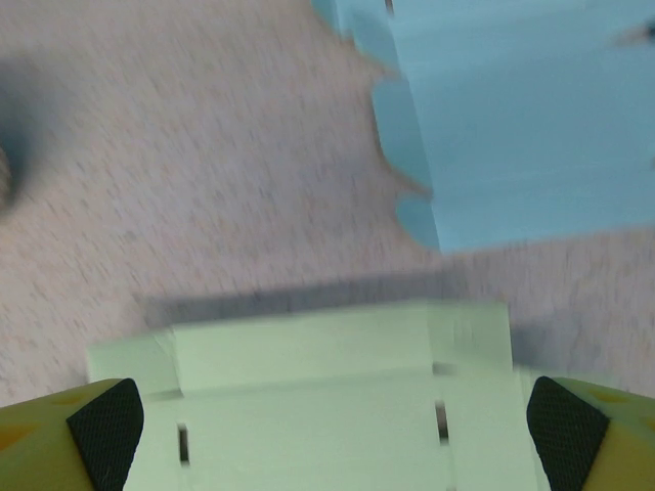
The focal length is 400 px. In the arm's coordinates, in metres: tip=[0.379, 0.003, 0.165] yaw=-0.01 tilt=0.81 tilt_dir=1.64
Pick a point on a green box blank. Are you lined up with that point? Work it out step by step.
Green box blank: pixel (308, 389)
Going straight down, the gripper lands at: (354, 396)
Error right in the image ≈ -0.026 m
Error up in the image ≈ 0.005 m
Image right, in the arm's axes = (cos(yaw), sin(yaw)) = (cos(-0.01), sin(-0.01)) = (1.000, -0.010)
Image up, in the arm's axes = (-sin(yaw), cos(yaw)) = (0.010, 1.000)
Move = error right × image right + error up × image up = -0.026 × (1.000, -0.010) + 0.005 × (0.010, 1.000) = (-0.026, 0.005) m
New position = tip + move = (0.379, 0.003) + (-0.026, 0.005) = (0.353, 0.008) m
Length of the move = √((-0.026)² + 0.005²) = 0.026 m
Lined up (within 0.02 m)? 0.026 ≥ 0.02, so no
